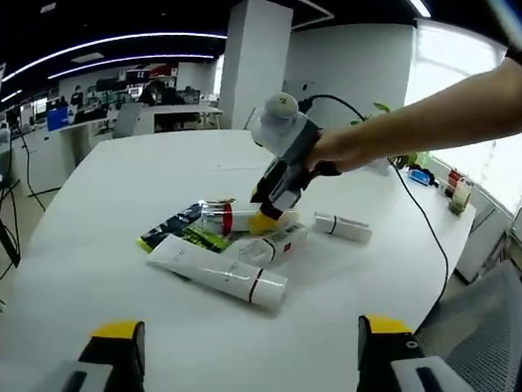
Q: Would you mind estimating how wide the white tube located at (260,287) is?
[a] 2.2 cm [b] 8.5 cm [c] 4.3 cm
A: [c]
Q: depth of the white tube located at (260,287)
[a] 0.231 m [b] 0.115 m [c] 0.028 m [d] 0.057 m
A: [a]
